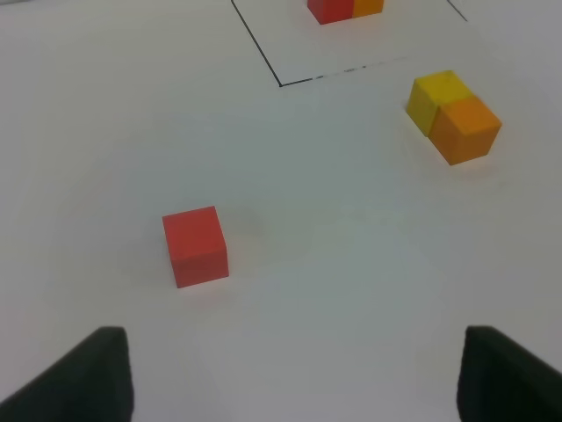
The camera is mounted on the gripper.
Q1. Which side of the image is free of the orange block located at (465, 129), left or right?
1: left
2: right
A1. 1

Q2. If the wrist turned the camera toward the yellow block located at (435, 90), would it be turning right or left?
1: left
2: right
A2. 2

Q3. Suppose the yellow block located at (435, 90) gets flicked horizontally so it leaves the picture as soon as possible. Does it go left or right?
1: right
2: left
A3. 1

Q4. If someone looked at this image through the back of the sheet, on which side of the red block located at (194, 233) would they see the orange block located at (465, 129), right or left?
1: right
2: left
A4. 2

